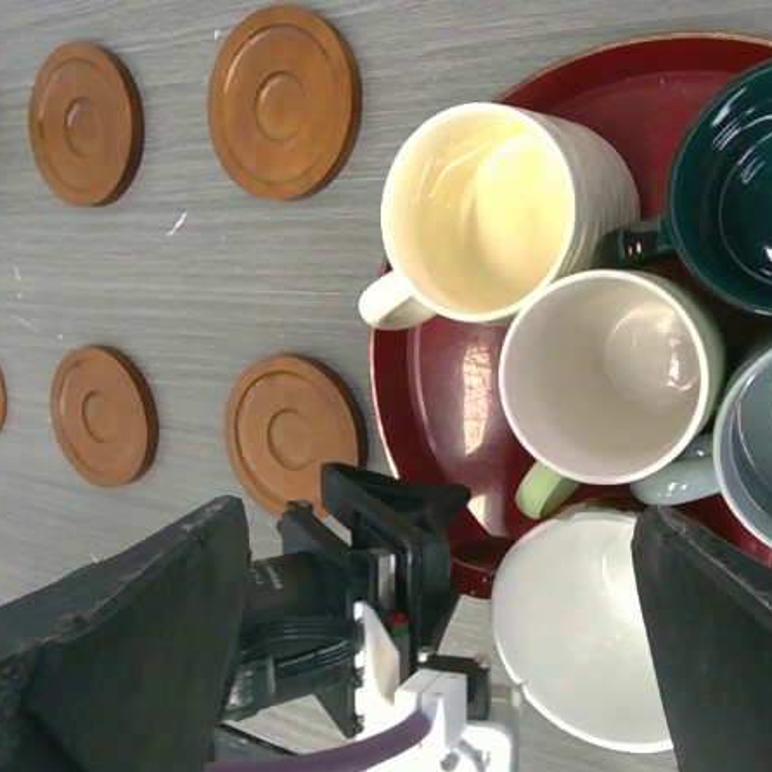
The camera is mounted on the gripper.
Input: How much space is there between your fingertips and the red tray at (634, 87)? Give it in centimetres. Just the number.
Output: 28.8
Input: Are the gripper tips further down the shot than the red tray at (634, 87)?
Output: yes
